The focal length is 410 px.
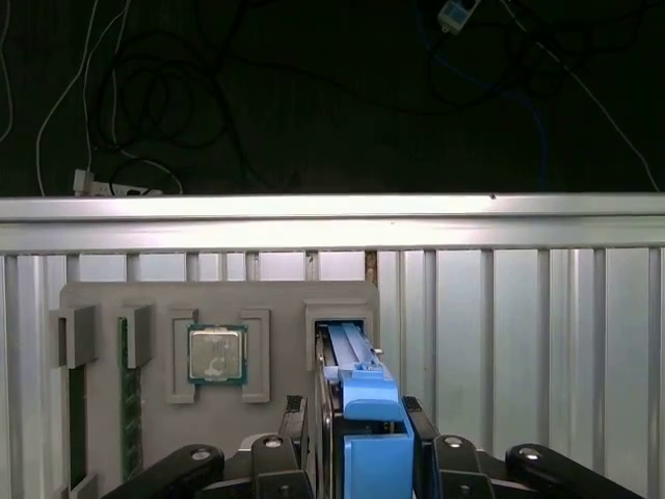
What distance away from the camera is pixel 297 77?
1.099 metres

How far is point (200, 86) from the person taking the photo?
109.6 centimetres

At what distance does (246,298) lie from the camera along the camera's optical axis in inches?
10.51

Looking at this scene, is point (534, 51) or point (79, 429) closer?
point (79, 429)

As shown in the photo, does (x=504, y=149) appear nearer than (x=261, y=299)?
No

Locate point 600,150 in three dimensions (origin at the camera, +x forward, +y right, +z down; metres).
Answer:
(1.139, 0.750, -0.293)

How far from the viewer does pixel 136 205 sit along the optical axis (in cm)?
27.2

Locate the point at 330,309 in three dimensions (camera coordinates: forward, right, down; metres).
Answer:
(0.245, -0.001, 0.032)

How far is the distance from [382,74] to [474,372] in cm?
100.3

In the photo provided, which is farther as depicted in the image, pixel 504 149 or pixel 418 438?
pixel 504 149

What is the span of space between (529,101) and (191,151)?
934mm

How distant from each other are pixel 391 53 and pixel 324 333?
1.070 m

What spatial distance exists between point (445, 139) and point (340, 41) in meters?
0.388

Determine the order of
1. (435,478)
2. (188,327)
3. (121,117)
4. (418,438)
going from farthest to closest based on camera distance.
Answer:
(121,117) → (188,327) → (418,438) → (435,478)

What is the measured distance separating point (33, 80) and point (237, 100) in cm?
55.3

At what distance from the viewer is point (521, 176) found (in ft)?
3.712

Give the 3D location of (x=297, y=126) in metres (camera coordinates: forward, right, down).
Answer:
(1.104, -0.093, -0.346)

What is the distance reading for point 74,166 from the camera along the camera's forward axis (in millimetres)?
1096

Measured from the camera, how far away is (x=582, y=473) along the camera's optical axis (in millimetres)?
97

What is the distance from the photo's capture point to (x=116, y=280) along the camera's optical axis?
0.271 m

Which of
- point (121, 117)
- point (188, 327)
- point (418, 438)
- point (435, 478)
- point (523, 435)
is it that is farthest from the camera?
point (121, 117)

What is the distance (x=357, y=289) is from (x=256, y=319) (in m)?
0.068

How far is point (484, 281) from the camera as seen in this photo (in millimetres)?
281
